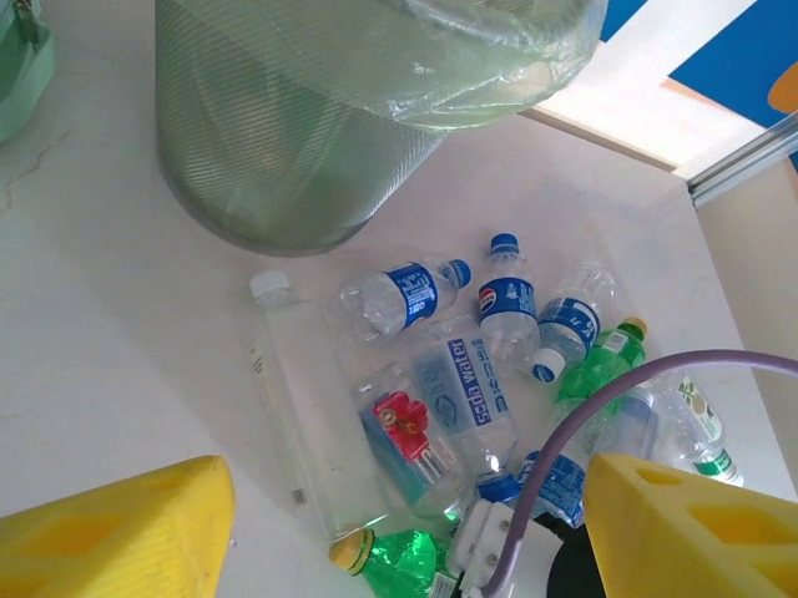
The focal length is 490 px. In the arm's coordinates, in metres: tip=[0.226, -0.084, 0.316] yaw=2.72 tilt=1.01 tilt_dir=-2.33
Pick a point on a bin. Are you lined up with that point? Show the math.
Bin: at (313, 138)
Going straight down, the gripper lands at: (200, 530)
Error right in the image: about 0.009 m
Error up in the image: about 0.217 m
Image right, in the arm's axes = (cos(yaw), sin(yaw)) = (cos(2.72), sin(2.72)) = (-0.912, 0.409)
Image up, in the arm's axes = (-sin(yaw), cos(yaw)) = (-0.409, -0.912)
Move = error right * image right + error up * image up = 0.009 * (-0.912, 0.409) + 0.217 * (-0.409, -0.912) = (-0.097, -0.194) m
Target = tip + move = (0.226, -0.084) + (-0.097, -0.194) = (0.129, -0.278) m
Distance to move = sqrt((-0.097)^2 + (-0.194)^2) = 0.217 m
Lined up (within 0.02 m)? 0.217 >= 0.02, so no
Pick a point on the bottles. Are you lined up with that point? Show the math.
Bottles: at (468, 393)
Going straight down, the gripper lands at: (200, 530)
Error right in the image: about 0.188 m
Error up in the image: about 0.108 m
Image right, in the arm's axes = (cos(yaw), sin(yaw)) = (cos(2.72), sin(2.72)) = (-0.912, 0.409)
Image up, in the arm's axes = (-sin(yaw), cos(yaw)) = (-0.409, -0.912)
Move = error right * image right + error up * image up = 0.188 * (-0.912, 0.409) + 0.108 * (-0.409, -0.912) = (-0.216, -0.022) m
Target = tip + move = (0.226, -0.084) + (-0.216, -0.022) = (0.010, -0.106) m
Distance to move = sqrt((-0.216)^2 + (-0.022)^2) = 0.217 m
Lined up (within 0.02 m)? 0.217 >= 0.02, so no
